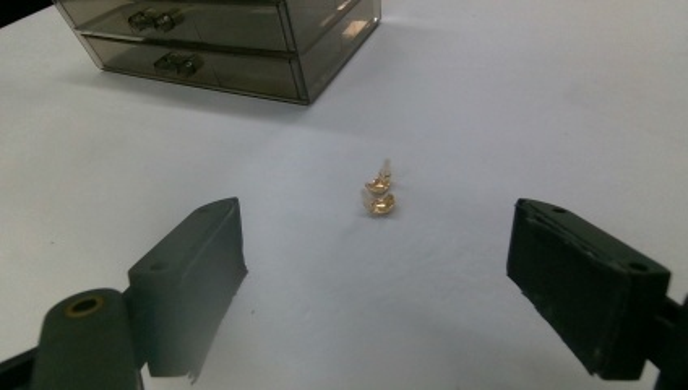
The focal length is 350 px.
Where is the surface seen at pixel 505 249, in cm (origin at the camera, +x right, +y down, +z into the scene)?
(6.9, 2.3, 14.9)

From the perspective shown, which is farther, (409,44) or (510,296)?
(409,44)

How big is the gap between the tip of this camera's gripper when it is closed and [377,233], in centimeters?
5.3

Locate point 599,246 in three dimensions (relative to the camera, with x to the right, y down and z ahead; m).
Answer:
(0.051, 0.010, 0.070)

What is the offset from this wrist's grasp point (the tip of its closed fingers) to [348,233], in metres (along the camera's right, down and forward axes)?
(-0.006, 0.009, 0.054)

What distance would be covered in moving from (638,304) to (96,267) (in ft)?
0.686

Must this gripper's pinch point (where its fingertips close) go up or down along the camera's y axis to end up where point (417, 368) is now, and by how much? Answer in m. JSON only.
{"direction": "down", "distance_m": 0.053}

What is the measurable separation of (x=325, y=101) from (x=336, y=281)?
13.5cm

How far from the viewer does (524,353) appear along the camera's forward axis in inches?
4.81

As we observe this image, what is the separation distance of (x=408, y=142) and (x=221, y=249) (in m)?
0.142

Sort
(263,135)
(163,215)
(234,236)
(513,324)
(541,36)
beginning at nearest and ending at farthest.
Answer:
(234,236) → (513,324) → (163,215) → (263,135) → (541,36)

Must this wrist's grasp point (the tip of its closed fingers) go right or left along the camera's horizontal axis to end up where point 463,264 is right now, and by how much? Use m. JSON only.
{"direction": "right", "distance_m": 0.042}

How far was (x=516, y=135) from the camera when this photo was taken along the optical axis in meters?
0.193

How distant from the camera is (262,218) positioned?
0.590 feet

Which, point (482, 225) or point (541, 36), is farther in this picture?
point (541, 36)

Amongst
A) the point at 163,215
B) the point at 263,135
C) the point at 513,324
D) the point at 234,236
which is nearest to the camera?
the point at 234,236

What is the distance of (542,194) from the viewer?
0.543 feet

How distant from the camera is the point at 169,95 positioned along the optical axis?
0.276m

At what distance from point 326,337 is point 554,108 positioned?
18.0cm

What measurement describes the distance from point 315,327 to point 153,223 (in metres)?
0.110

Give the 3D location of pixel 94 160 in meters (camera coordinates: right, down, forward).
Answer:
(-0.166, -0.024, 0.235)

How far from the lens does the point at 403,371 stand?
12.4cm

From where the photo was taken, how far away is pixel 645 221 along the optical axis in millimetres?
148

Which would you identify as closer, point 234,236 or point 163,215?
point 234,236

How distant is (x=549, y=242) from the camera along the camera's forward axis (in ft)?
0.261

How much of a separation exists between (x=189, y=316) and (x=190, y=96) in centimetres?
24.1

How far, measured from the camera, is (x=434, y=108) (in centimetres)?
21.8
